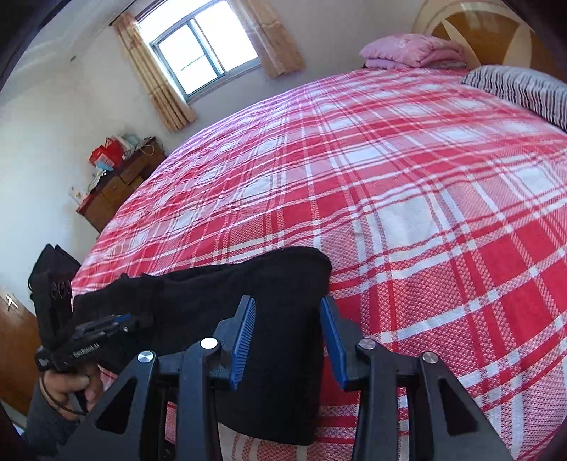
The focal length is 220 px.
Prompt: So how far away from us is the point at (x=118, y=256) in this picture?
Options: 11.3 inches | 17.3 inches
Response: 17.3 inches

Prompt: Looking at this photo, what's the depth of the point at (x=276, y=367)?
Options: 4.4 inches | 9.0 inches
Response: 4.4 inches

Prompt: Give me the depth of the point at (x=336, y=194).
Options: 4.4 inches | 18.9 inches | 9.1 inches | 39.1 inches
Response: 9.1 inches

